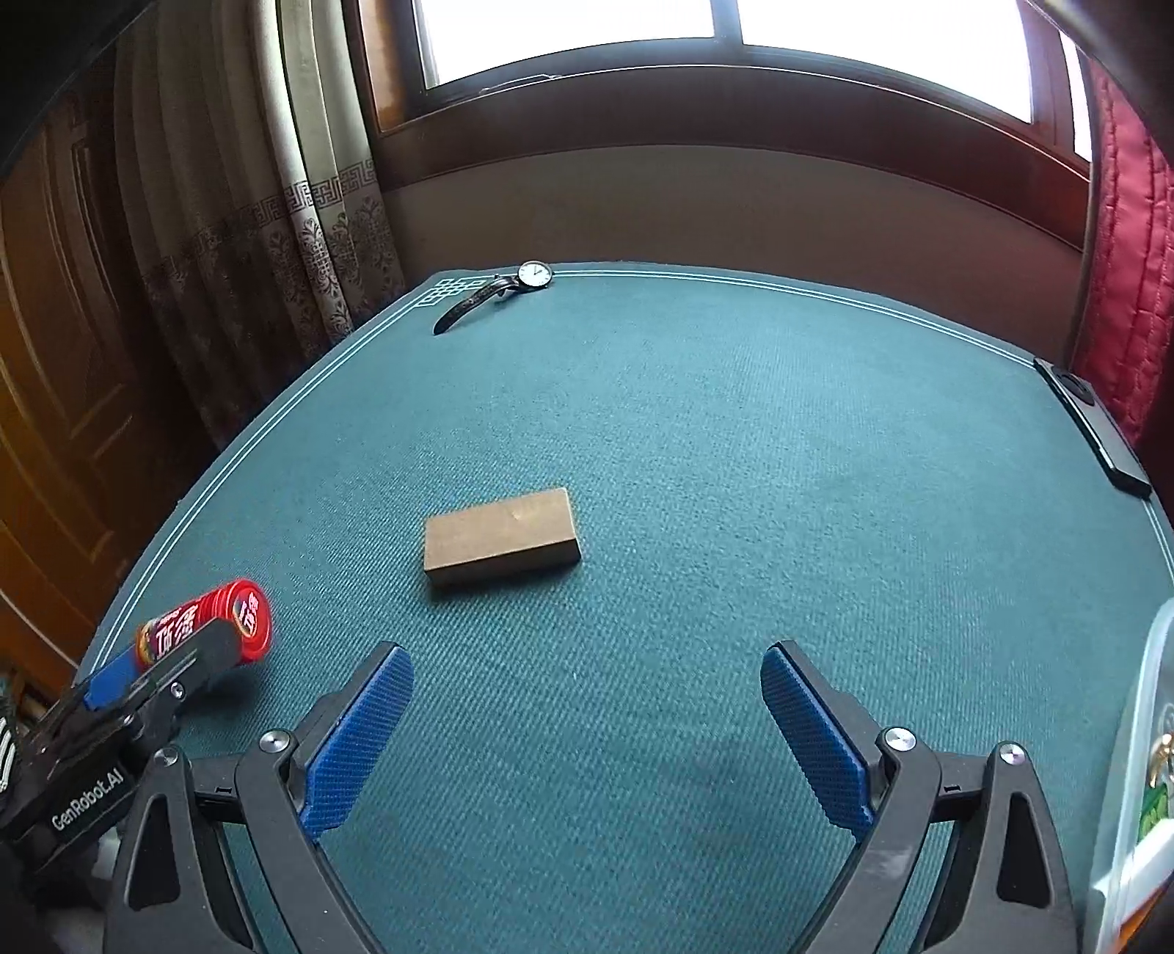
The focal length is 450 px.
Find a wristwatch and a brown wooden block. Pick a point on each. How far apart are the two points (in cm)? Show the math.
Wristwatch: at (519, 282), depth ~ 36.3 cm
Brown wooden block: at (501, 535), depth ~ 16.6 cm
Gap in the image plane ~ 21.9 cm
Depth gap = 36.3 - 16.6 = 19.7 cm
Total distance = sqrt(gap in the image plane**2 + depth gap**2) = sqrt(21.9**2 + 19.7**2) = 29.5 cm
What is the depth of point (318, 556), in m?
0.191
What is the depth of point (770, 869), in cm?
9.2
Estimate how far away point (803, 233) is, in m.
0.421
